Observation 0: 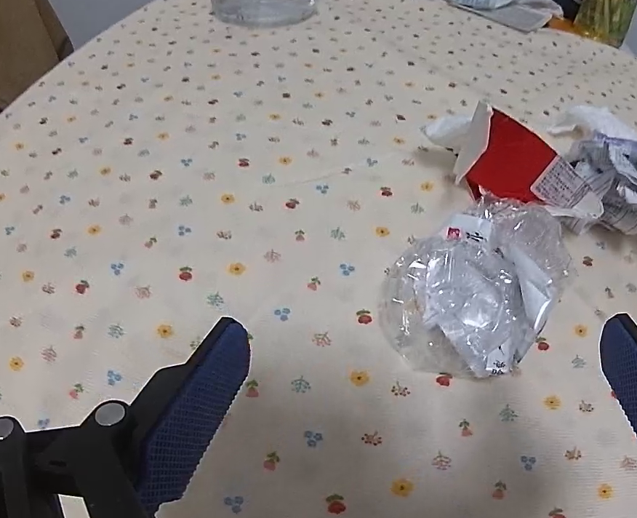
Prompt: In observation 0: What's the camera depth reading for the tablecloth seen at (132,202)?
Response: 9.6 inches, roughly.

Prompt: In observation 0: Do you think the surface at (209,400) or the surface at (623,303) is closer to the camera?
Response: The surface at (209,400), I think.

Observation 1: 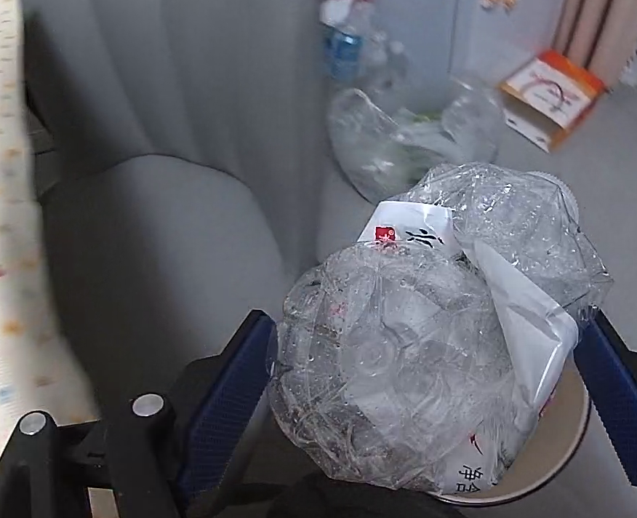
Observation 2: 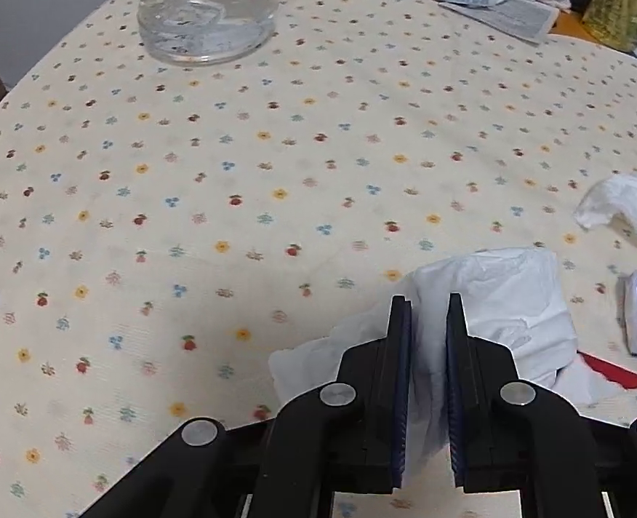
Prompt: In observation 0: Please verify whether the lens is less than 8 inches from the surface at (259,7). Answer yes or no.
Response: no

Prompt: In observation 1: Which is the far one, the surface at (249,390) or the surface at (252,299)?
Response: The surface at (252,299) is further away.

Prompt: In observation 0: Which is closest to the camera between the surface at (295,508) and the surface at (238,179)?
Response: The surface at (295,508), it seems.

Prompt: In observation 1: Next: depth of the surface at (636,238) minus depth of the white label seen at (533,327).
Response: About 30.8 inches.

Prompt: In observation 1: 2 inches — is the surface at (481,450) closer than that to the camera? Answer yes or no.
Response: no

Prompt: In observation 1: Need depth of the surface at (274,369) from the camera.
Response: Looks like 4.8 inches.

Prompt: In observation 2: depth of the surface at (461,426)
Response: About 2.8 inches from the camera.

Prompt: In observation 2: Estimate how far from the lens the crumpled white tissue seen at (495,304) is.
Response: That's 4.9 inches.

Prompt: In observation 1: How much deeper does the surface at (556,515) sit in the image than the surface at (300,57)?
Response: Something like 14.7 inches.

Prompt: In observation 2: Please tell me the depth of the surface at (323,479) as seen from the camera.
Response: It's 2.5 inches away.

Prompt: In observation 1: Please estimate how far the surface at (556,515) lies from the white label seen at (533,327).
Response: Around 33.2 inches, point to point.

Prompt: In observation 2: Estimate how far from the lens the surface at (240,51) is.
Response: I'd say 12.7 inches.

